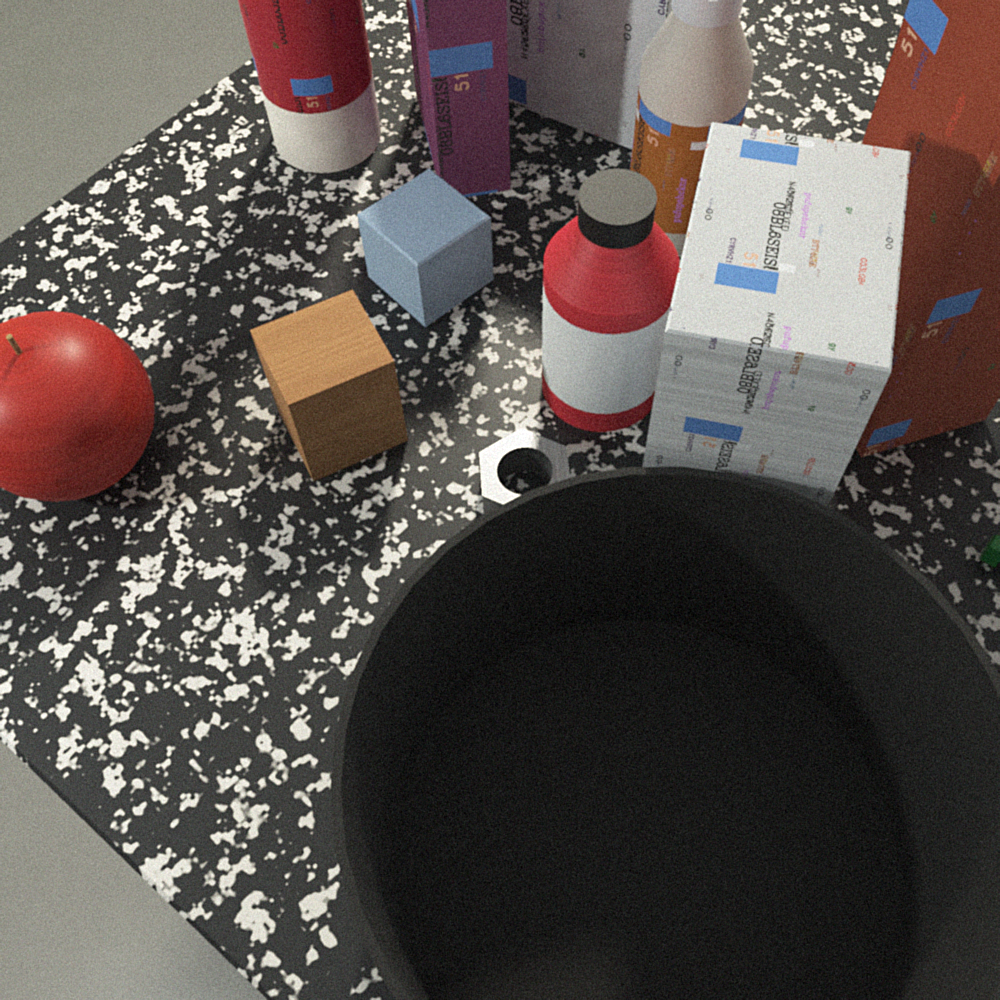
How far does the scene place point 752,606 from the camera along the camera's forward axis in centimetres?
41.8

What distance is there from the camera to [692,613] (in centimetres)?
44.1

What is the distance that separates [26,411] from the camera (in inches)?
17.07

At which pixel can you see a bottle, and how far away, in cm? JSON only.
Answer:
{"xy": [607, 304], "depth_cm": 43.2}

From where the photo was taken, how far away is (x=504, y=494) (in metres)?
0.466

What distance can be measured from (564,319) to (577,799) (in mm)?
193

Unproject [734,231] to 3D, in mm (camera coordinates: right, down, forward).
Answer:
(72, -82, 333)

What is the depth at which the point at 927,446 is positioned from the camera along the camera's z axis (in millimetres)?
497

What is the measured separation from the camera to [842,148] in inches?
13.77

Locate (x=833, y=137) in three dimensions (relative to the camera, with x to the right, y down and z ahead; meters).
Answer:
(0.185, -0.201, 0.601)

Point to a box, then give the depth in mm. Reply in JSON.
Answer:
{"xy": [781, 309], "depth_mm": 317}

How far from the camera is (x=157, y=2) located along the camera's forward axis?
1760 millimetres

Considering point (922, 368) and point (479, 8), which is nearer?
point (922, 368)

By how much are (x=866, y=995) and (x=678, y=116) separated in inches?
14.37

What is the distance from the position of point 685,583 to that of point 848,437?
0.349 feet

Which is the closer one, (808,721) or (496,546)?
(496,546)

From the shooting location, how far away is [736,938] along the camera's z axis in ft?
1.277

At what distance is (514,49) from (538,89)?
0.083ft

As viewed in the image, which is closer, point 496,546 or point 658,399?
point 658,399
